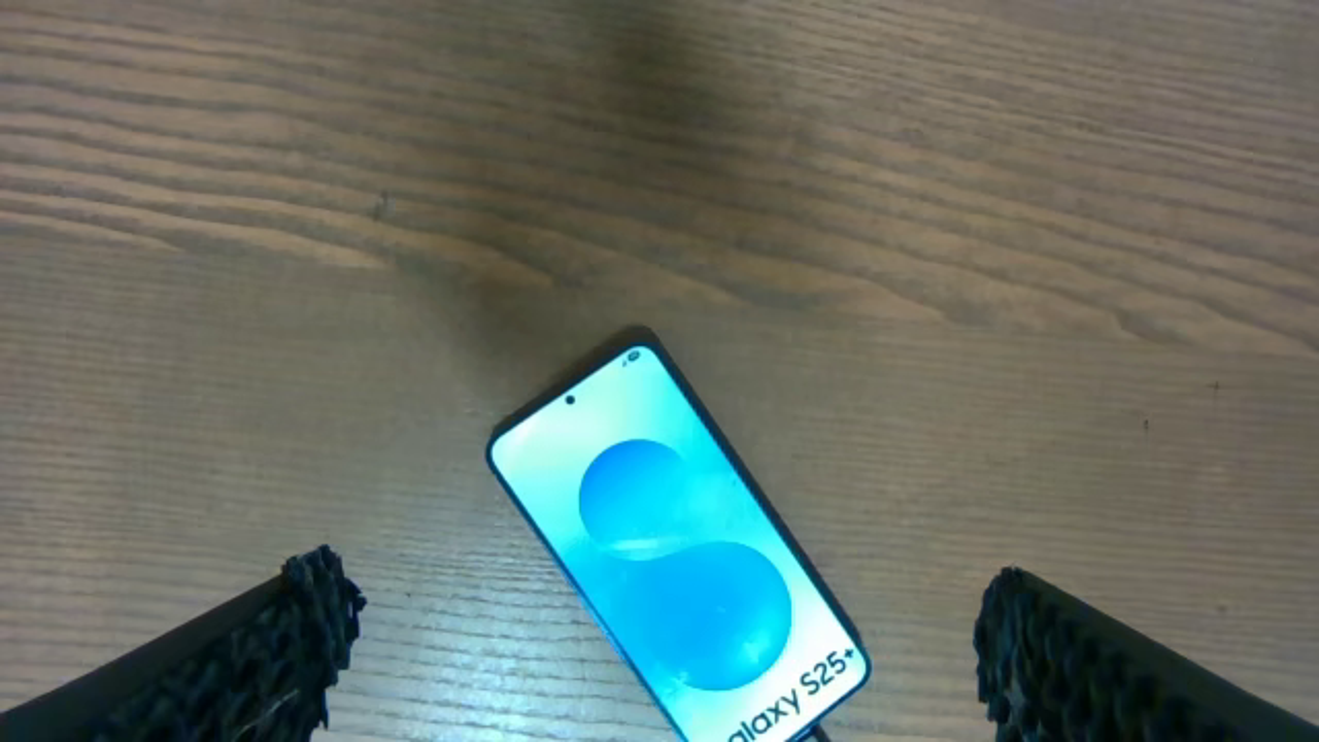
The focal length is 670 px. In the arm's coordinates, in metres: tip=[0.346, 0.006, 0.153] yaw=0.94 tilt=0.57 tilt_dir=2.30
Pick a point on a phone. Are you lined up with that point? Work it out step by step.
Phone: at (615, 464)
Spot straight below the gripper: (605, 504)
Error right in the image ≈ 0.003 m
Error up in the image ≈ 0.015 m
Image right, in the arm's axes = (cos(yaw), sin(yaw)) = (cos(0.94), sin(0.94)) = (0.590, 0.808)
Image up, in the arm's axes = (-sin(yaw), cos(yaw)) = (-0.808, 0.590)
Move = error right × image right + error up × image up = 0.003 × (0.590, 0.808) + 0.015 × (-0.808, 0.590) = (-0.010, 0.011) m
New position = tip + move = (0.346, 0.006) + (-0.010, 0.011) = (0.336, 0.017) m
Distance to move = √((-0.010)² + 0.011²) = 0.015 m
Lined up (within 0.02 m)? 0.015 < 0.02, so yes
